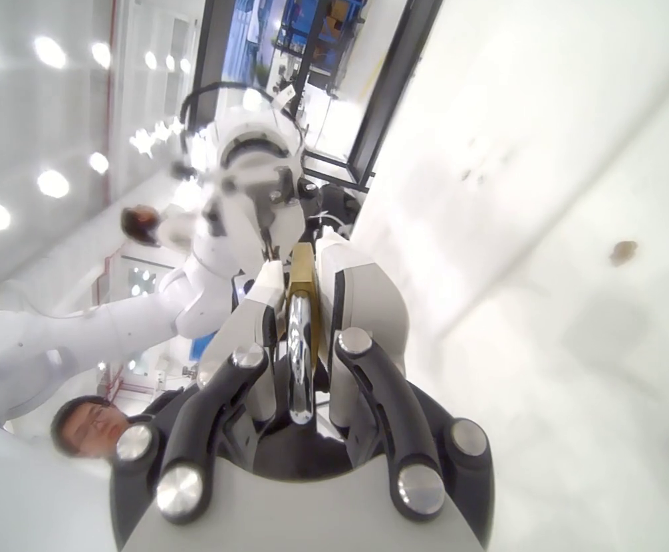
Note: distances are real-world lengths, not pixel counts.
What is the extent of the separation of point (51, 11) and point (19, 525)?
5116mm

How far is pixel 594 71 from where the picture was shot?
7.77 inches

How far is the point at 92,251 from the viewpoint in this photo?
4489 mm

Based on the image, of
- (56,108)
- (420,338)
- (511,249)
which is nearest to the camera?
(511,249)

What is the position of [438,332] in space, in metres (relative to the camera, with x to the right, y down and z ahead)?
(0.092, 0.051, 0.290)

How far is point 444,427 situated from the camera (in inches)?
3.07

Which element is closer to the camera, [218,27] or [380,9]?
[218,27]

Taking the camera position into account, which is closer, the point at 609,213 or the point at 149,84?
the point at 609,213

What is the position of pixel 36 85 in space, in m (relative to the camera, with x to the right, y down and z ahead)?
(-3.377, -2.174, 3.201)

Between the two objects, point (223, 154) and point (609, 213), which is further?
point (223, 154)

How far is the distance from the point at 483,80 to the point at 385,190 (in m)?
0.193

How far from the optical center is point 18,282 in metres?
3.638

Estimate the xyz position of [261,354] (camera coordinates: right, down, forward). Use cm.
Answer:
(-2.0, 2.1, 8.4)

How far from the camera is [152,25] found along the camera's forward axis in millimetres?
4339

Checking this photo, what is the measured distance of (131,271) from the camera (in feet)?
16.967

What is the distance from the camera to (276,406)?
10.1 centimetres

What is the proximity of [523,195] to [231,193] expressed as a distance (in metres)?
0.208

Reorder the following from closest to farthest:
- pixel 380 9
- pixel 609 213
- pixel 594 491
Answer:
1. pixel 594 491
2. pixel 609 213
3. pixel 380 9

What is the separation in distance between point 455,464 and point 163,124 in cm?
642.7

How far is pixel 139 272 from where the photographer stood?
522.1cm

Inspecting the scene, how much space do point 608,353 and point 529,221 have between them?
9.8 centimetres

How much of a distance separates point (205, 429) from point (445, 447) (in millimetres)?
54

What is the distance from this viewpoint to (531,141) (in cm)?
23.6
